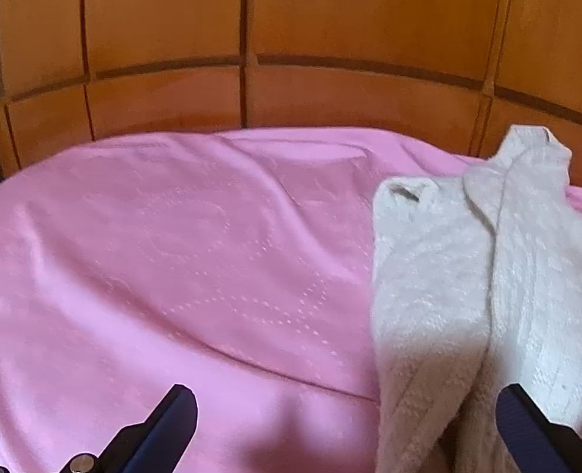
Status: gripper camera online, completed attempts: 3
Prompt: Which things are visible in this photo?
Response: A pink cloth, a pale grey-white fabric item, a brown panelled surface and two dark gripper fingers are visible.

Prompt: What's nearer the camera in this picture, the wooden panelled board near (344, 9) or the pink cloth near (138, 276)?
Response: The pink cloth is closer.

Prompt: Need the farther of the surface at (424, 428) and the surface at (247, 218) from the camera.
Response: The surface at (247, 218) is the more distant one.

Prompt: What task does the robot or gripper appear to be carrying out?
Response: Possibly handling fabric items

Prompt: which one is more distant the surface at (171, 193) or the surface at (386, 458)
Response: The surface at (171, 193), it's more distant.

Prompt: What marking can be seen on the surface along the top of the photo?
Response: Dark lines forming a grid

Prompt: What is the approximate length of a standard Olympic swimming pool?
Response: 50 metres

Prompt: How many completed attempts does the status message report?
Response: The status message reports 3 completed attempts.

